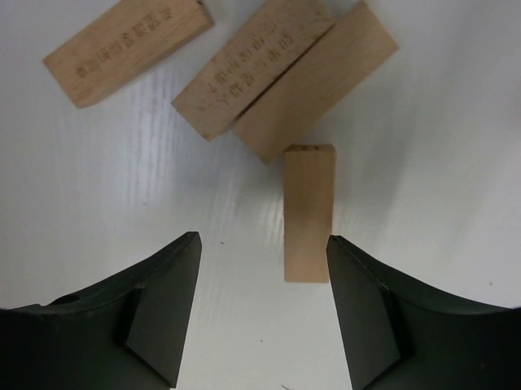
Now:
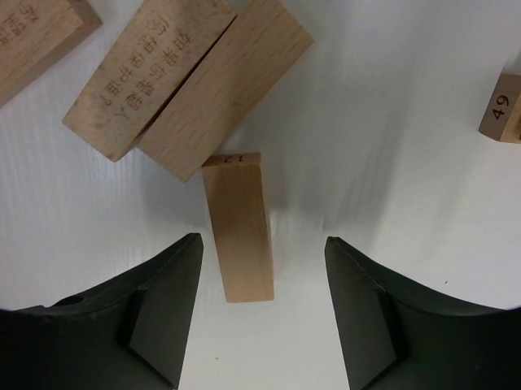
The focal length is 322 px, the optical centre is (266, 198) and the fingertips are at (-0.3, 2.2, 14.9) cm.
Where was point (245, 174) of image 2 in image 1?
[320, 161]
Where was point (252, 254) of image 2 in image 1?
[315, 238]
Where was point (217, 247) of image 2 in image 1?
[285, 228]
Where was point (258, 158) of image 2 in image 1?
[333, 149]
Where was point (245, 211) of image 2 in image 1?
[315, 196]
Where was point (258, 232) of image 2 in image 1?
[324, 218]
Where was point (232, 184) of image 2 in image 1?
[307, 169]
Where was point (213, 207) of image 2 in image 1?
[287, 190]
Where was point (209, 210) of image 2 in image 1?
[284, 192]
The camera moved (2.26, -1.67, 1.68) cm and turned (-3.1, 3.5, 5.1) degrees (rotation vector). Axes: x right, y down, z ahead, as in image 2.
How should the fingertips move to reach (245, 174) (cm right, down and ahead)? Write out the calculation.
Same point in image 1: (320, 161)
Lens distortion: small
Corrected for the turn = (320, 161) rotated by (3.1, -3.5, -5.1) degrees = (296, 140)
Parallax in x = 296 − 245 = 51 px
Pixels from centre = 296 − 266 = 30 px
Depth = (focal length × move right − pixels from centre × move ahead) / parallax = (322 × 2.26 − 30 × 1.68) / 51 = (727.72 − 50.4) / 51 = 677.32 / 51 = 13.3 cm
Right of the camera = (x − centre x) × depth / focal length = (245 − 266) × 13.3 / 322 = -0.9 cm
Down from the camera = (y − centre y) × depth / focal length = (174 − 198) × 13.3 / 322 = -1.0 cm
From the fingertips = (right, down, depth) − fingertips = (-0.9, -1.0, 13.3) − (-0.3, 2.2, 14.9) = (-0.6, -3.2, -1.6) cm
Between the fingers? no
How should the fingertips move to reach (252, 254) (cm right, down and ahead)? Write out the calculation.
Same point in image 1: (315, 238)
Lens distortion: small
Corrected for the turn = (315, 238) rotated by (3.1, -3.5, -5.1) degrees = (297, 217)
Parallax in x = 297 − 252 = 45 px
Pixels from centre = 297 − 266 = 31 px
Depth = (focal length × move right − pixels from centre × move ahead) / parallax = (322 × 2.26 − 31 × 1.68) / 45 = (727.72 − 52.08) / 45 = 675.64 / 45 = 15.0 cm
Right of the camera = (x − centre x) × depth / focal length = (252 − 266) × 15.0 / 322 = -0.7 cm
Down from the camera = (y − centre y) × depth / focal length = (254 − 198) × 15.0 / 322 = 2.6 cm
From the fingertips = (right, down, depth) − fingertips = (-0.7, 2.6, 15.0) − (-0.3, 2.2, 14.9) = (-0.4, 0.4, 0.1) cm
Between the fingers? yes
